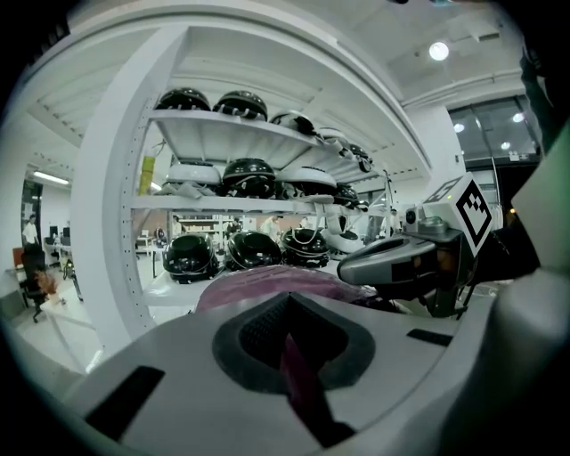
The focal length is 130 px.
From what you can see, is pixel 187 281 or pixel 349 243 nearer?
pixel 187 281

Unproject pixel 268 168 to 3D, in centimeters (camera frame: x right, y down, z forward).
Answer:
(-9.5, -30.0, 67.4)

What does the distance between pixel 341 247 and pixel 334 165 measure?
725mm

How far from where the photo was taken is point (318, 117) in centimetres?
164.2

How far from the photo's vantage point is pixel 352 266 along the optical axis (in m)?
0.13

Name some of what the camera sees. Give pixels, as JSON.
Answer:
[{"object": "lid", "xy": [268, 284]}, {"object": "white upright post", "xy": [111, 232]}]

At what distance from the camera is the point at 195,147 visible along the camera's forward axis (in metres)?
0.74

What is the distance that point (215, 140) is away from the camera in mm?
697

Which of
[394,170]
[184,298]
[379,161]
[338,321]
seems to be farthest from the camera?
[394,170]

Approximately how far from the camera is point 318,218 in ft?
2.39

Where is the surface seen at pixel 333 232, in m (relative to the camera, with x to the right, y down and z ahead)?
(0.290, 0.045, 0.805)

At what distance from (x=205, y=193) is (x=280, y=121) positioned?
61.4 centimetres

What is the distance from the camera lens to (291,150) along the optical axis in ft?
2.91

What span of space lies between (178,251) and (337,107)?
2275mm

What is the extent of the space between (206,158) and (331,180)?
98.2 centimetres

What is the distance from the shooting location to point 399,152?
2.19 m

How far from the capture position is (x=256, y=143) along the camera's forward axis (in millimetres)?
786

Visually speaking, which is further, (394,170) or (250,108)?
(394,170)
